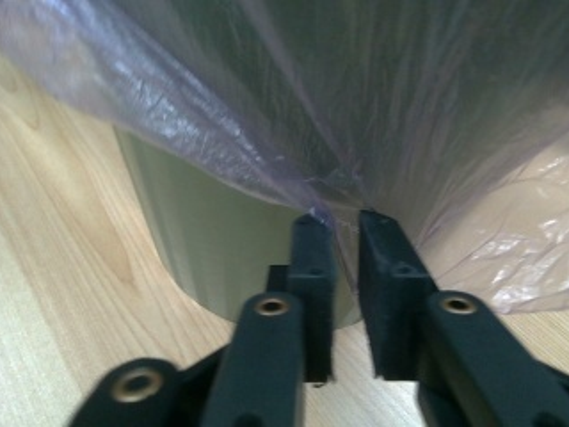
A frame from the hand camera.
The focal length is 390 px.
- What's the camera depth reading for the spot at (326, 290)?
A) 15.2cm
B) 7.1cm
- B
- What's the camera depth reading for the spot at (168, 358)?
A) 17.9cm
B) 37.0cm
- A
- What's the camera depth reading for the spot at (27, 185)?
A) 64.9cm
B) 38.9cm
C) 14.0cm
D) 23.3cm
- D
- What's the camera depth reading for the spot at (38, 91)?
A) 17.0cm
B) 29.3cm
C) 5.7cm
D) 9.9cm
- B
